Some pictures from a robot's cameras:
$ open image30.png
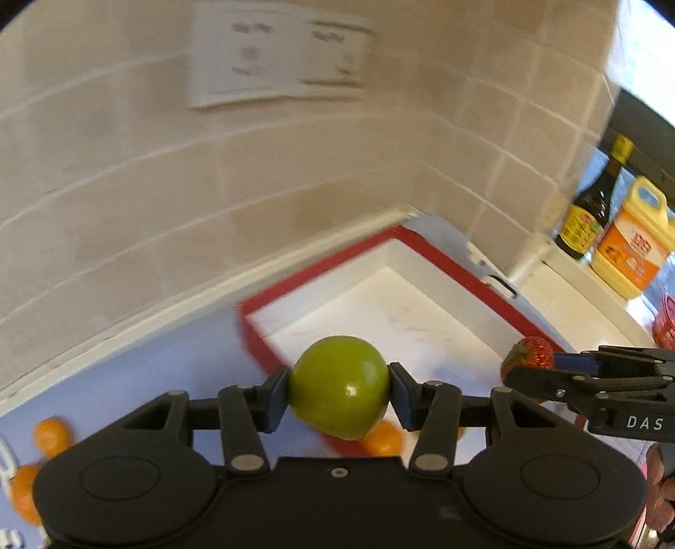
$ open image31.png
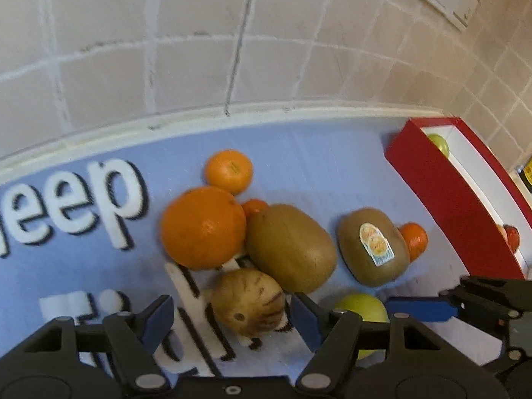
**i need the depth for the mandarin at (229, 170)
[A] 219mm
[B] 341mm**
A

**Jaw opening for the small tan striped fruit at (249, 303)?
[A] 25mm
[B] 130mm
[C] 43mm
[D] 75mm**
C

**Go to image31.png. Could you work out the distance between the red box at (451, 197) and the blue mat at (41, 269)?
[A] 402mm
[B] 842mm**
A

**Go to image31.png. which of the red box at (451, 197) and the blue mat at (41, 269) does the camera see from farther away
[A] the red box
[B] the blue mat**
A

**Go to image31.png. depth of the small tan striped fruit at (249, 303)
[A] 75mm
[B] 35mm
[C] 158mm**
C

